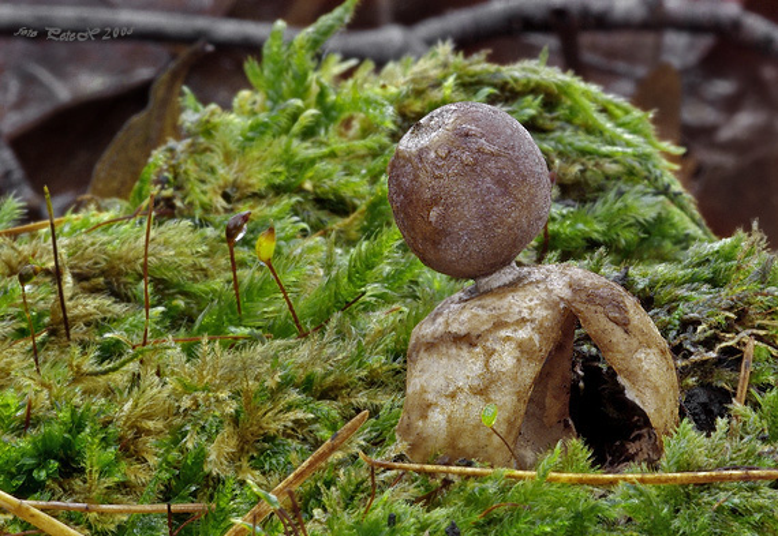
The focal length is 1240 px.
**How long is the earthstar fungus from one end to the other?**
1.4 inches

